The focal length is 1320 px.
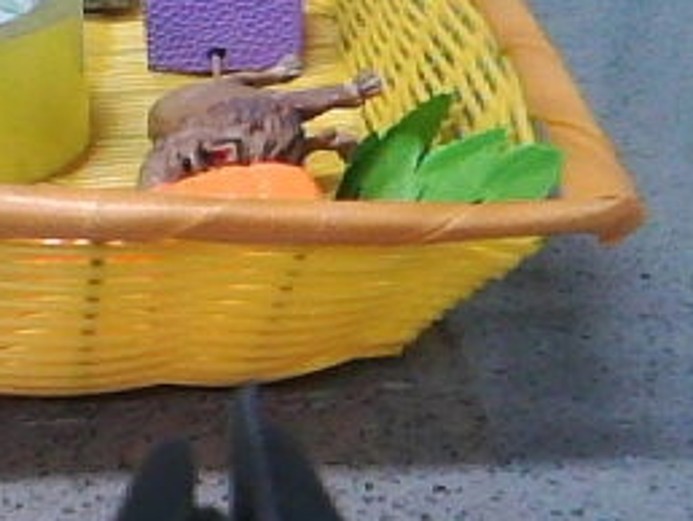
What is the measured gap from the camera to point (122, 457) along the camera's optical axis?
29.5 centimetres

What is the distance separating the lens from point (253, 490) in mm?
101

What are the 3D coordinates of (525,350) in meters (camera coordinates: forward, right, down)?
(0.347, 0.045, 0.023)

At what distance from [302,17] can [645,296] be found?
0.20 m

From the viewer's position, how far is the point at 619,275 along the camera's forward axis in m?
0.39

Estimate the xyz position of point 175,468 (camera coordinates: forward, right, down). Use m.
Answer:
(0.105, -0.014, 0.017)

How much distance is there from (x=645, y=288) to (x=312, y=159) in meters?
0.11

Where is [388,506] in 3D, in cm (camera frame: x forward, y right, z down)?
(28.4, 0.8, 5.1)

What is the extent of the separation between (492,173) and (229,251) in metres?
0.08

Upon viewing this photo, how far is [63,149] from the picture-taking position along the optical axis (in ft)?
1.38

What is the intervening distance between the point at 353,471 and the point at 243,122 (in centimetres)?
11.9

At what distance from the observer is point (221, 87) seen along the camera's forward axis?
403mm

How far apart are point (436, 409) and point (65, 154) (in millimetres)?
169

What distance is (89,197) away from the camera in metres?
0.25

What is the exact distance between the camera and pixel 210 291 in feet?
0.89

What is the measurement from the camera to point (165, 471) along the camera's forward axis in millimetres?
105

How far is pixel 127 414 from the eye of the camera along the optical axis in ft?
1.02

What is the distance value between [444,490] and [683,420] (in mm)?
65
